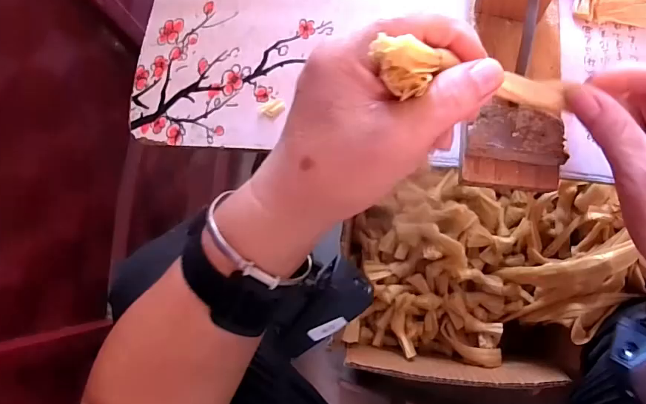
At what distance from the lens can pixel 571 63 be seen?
0.268m

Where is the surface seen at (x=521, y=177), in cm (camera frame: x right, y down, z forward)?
(11.4, -1.5, 24.5)

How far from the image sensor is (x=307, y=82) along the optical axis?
0.193m

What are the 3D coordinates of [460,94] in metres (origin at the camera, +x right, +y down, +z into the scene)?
(0.057, -0.046, 0.183)

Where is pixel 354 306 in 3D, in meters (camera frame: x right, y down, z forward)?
(0.018, 0.061, 0.262)

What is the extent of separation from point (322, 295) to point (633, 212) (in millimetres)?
171

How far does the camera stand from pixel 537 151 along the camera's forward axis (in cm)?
23.0

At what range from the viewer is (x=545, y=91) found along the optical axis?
199 millimetres

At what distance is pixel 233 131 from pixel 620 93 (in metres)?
0.230

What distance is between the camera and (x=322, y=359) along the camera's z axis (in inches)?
29.16

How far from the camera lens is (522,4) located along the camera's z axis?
232 millimetres

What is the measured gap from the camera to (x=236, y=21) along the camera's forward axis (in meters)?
0.299

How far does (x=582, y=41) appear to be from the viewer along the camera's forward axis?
266mm

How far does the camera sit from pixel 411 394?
0.708 m
